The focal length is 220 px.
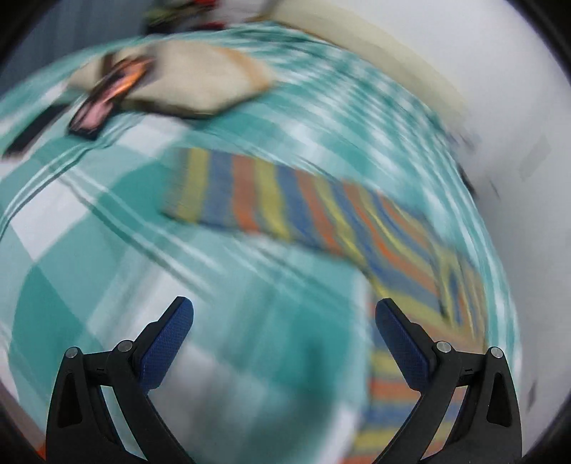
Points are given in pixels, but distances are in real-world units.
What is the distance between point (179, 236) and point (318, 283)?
0.408ft

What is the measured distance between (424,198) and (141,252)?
53.2cm

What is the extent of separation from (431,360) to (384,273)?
0.625ft

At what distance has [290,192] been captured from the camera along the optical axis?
9.29 inches

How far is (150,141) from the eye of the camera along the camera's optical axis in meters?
0.211

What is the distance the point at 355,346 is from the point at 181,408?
5.84 inches

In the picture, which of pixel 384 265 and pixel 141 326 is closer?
pixel 141 326

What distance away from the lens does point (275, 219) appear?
0.209 meters

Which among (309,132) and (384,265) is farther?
(309,132)

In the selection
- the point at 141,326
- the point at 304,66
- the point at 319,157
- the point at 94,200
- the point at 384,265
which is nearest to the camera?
the point at 141,326

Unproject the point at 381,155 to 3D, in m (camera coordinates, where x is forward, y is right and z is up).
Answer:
(0.454, 0.238, 0.199)

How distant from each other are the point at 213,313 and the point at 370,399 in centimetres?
15.5

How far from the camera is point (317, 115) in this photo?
42.8cm

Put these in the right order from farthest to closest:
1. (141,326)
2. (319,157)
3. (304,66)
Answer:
(304,66) > (319,157) > (141,326)

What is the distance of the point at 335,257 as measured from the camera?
0.219m

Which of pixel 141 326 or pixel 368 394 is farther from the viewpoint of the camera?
pixel 368 394

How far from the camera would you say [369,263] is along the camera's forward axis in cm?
23.3

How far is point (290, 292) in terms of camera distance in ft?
0.575

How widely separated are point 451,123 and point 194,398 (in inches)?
77.36

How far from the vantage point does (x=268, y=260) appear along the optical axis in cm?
18.4

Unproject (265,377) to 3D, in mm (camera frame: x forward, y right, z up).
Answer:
(130, -10, -94)

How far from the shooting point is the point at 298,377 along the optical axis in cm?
13.8

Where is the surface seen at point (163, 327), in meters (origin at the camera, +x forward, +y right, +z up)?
(0.079, -0.049, -0.037)
